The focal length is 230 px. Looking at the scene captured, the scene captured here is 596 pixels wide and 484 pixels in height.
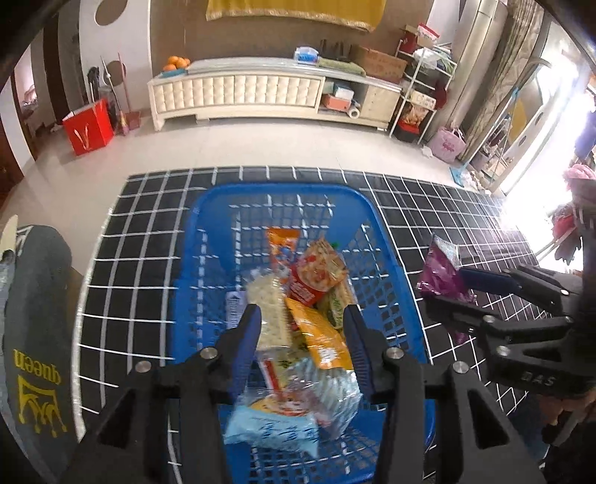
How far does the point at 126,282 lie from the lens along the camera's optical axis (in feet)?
0.793

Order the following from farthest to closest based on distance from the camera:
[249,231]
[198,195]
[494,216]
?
[494,216]
[198,195]
[249,231]

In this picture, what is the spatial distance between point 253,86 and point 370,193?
1.172 m

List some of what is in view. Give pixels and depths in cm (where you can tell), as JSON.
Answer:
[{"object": "red bag", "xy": [87, 127]}, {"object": "orange pouch", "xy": [320, 335], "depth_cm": 20.7}, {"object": "white cabinet", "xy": [238, 89], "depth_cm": 107.9}, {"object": "blue plastic basket", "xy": [194, 260], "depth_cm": 15.8}]

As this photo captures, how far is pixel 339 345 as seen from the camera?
20.6cm

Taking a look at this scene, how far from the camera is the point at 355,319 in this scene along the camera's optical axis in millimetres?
98

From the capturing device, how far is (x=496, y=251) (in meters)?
0.400

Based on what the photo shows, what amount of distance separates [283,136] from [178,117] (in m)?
0.808

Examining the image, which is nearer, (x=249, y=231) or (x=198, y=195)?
(x=249, y=231)

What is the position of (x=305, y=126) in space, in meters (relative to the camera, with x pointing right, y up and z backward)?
(0.026, 0.795, -1.329)

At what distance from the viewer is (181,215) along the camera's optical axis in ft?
1.036

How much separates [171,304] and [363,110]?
161.7cm

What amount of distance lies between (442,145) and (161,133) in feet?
6.595

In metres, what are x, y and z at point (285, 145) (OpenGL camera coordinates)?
(-0.089, 0.579, -1.175)

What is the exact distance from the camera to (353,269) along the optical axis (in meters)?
0.231

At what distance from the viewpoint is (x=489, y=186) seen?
54.46 inches

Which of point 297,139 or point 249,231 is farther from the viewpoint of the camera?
point 297,139

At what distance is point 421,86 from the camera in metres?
1.112
